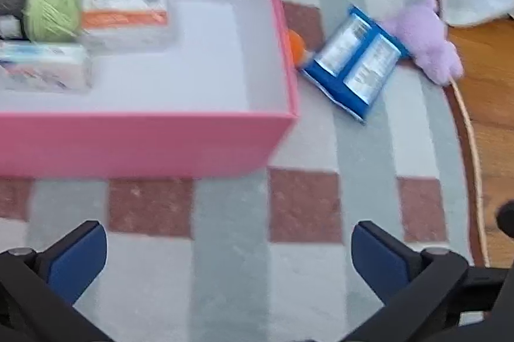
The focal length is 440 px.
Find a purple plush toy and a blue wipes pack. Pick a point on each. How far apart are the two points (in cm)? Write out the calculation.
Purple plush toy: pixel (417, 24), depth ≈ 46.3 cm
Blue wipes pack: pixel (358, 56), depth ≈ 43.9 cm
Offset in the image plane ≈ 9.4 cm
Depth offset = 46.3 − 43.9 = 2.4 cm
Straight-line distance = √(offset in the image plane² + depth offset²) = √(9.4² + 2.4²) = 9.7 cm
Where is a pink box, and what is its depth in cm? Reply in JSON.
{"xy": [221, 125], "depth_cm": 28.3}
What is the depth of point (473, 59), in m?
0.520
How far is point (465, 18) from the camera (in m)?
0.527
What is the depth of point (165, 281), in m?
0.324
